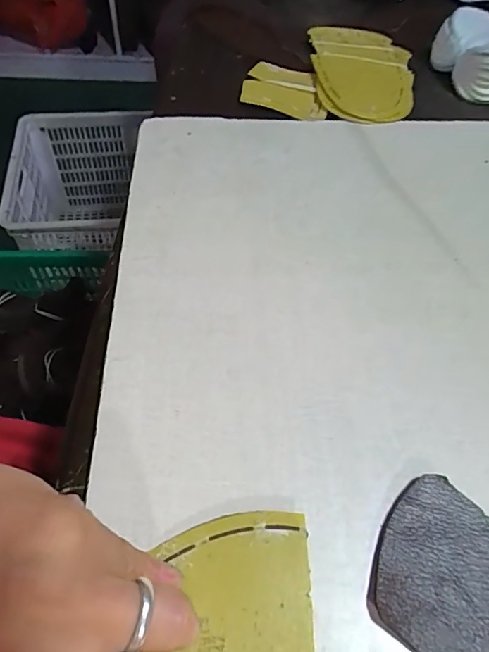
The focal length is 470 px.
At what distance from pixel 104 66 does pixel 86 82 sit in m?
0.10

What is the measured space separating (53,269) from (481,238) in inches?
33.25

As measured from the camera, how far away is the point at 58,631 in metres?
0.14

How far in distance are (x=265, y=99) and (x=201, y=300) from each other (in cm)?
24.7

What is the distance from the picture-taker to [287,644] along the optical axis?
19.1 centimetres

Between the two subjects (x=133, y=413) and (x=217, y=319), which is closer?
(x=133, y=413)

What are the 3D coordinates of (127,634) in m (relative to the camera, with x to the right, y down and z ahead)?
(-0.037, 0.097, 0.146)

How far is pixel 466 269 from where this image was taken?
32.9 cm

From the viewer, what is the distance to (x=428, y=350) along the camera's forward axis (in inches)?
11.14

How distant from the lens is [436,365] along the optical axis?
0.28 meters

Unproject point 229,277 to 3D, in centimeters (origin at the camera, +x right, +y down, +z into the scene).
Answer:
(-1.0, -3.3, 31.6)

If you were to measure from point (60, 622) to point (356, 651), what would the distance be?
0.13 m

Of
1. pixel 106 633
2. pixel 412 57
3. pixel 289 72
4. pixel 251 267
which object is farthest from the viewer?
pixel 412 57

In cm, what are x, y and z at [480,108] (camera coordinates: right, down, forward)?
(25.1, -23.1, 49.5)

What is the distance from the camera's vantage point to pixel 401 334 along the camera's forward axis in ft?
0.95

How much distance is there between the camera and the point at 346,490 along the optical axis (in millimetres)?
233

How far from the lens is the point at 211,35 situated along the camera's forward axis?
0.54 metres

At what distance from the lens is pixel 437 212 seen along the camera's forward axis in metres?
0.37

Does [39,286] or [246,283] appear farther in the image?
[39,286]

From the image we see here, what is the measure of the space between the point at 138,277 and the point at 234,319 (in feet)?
0.24

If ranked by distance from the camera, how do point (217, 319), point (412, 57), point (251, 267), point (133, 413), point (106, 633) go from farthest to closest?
point (412, 57) > point (251, 267) > point (217, 319) > point (133, 413) > point (106, 633)

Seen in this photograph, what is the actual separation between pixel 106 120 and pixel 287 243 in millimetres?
1129

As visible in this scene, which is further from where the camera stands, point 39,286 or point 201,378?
point 39,286
